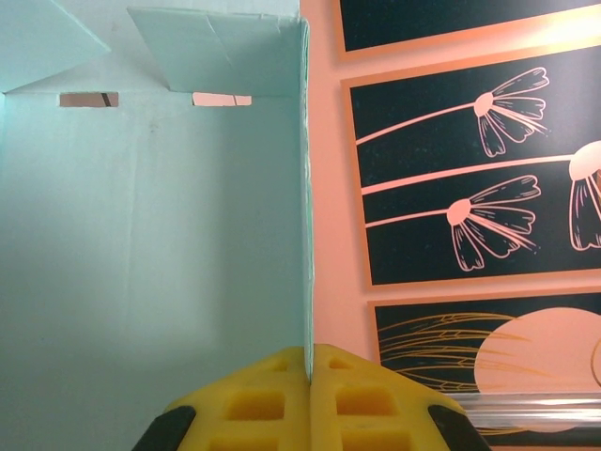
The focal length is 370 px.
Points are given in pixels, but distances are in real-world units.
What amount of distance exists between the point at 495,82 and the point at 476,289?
0.309m

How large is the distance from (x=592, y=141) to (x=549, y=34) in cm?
14.9

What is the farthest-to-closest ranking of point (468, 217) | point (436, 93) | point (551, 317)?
point (551, 317)
point (468, 217)
point (436, 93)

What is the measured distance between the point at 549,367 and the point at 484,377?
0.107 metres

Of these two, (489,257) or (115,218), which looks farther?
(489,257)

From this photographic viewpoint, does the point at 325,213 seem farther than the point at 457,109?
Yes

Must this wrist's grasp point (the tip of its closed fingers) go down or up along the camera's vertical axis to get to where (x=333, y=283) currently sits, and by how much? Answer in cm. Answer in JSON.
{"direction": "down", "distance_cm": 5.4}

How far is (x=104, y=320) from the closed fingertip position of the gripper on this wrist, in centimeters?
8.9

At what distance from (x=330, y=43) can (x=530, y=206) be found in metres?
0.354

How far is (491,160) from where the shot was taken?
499 millimetres

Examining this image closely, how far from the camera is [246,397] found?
0.071 m

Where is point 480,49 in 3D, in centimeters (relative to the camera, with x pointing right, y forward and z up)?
(21.8, 44.4, 21.8)

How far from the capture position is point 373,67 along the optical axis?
466 mm

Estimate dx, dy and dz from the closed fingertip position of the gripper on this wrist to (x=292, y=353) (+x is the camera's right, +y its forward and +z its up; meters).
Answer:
(-0.004, -0.008, 0.006)

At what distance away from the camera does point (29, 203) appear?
0.145 metres

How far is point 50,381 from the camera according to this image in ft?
0.449

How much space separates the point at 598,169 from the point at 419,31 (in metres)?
0.300

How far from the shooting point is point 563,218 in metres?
0.520

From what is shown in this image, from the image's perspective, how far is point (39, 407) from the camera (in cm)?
13.6

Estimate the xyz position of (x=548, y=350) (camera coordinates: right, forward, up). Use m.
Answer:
(0.420, 0.620, -0.205)

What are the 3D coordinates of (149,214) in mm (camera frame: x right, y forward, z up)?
(-60, 147, 6)

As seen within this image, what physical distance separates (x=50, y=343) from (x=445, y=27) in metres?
0.492

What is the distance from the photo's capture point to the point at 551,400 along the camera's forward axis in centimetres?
65.3

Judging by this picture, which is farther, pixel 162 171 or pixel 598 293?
pixel 598 293

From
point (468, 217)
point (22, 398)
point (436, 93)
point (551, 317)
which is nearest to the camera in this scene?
point (22, 398)

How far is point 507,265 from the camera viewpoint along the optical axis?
562 millimetres

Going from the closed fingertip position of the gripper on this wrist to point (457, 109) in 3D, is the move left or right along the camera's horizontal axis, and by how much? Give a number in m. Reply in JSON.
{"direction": "right", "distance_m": 0.201}
